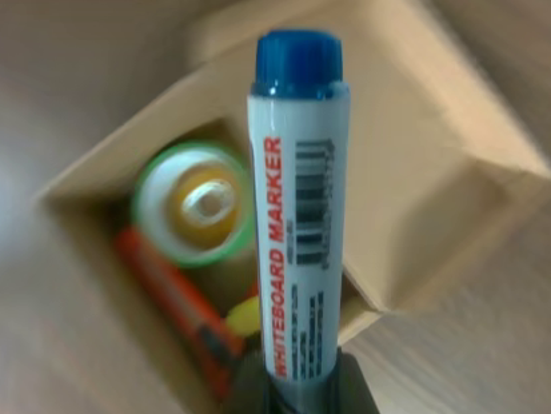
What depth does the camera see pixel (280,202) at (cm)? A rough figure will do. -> 7 centimeters
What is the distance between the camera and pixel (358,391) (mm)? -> 72 millimeters
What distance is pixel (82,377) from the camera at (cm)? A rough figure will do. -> 38 centimeters
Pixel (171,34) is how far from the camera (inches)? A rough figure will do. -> 15 inches
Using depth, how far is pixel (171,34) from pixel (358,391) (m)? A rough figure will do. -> 0.38 meters
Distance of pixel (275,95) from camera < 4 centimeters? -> no
